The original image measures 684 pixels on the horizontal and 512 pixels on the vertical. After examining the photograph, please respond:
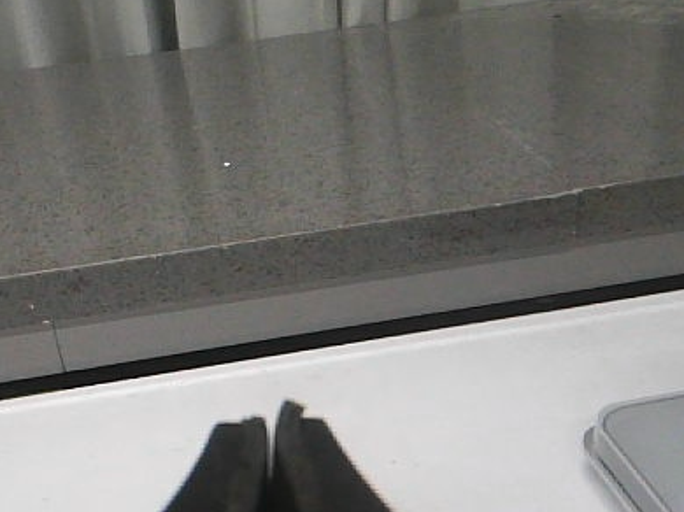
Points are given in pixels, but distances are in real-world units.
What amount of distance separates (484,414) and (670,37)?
23.31 inches

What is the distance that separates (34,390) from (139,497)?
148 mm

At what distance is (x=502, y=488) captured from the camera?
1.614ft

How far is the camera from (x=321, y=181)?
662 millimetres

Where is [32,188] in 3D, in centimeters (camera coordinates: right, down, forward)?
(-25.8, -5.6, 70.1)

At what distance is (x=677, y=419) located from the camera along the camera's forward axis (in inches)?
18.84

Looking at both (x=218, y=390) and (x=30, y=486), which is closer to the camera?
(x=30, y=486)

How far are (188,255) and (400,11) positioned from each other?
2.346ft

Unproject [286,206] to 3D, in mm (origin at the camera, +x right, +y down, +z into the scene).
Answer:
(-40, -36, 625)

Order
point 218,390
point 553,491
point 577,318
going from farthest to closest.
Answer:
point 577,318 > point 218,390 > point 553,491

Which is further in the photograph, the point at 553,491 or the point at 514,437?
the point at 514,437

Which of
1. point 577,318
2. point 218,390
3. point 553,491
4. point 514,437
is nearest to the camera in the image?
point 553,491

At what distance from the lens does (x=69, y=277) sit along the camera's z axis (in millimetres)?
562

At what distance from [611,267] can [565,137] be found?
117 millimetres

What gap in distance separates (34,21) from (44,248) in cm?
61.0

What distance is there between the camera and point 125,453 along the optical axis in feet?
1.748

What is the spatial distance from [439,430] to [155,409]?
189mm

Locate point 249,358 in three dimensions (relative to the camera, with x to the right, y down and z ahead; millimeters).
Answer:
(-67, 75, 622)

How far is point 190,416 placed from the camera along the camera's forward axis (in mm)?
563

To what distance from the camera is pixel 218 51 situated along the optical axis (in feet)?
3.614

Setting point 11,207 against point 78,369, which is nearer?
point 78,369

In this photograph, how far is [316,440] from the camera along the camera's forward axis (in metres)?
0.111

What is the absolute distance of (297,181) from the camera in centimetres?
66.6
